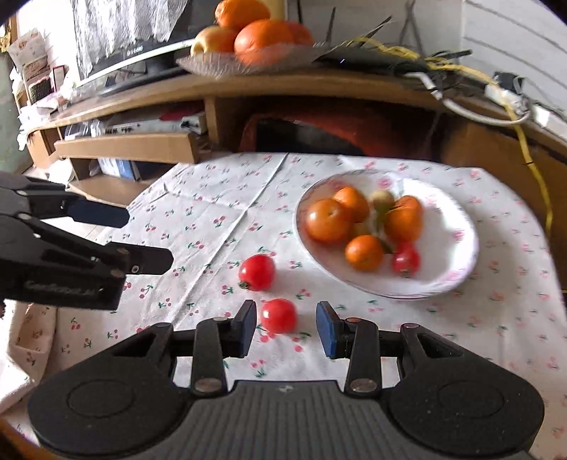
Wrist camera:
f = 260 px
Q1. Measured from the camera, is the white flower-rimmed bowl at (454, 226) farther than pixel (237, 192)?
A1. no

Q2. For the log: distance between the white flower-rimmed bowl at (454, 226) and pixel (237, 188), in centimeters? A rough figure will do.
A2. about 27 cm

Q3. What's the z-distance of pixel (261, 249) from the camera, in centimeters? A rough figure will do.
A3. about 27 cm

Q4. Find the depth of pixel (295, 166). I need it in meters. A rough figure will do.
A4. about 0.38 m

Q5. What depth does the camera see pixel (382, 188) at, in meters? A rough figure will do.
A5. about 0.30 m

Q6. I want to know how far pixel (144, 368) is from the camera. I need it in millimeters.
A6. about 57 mm

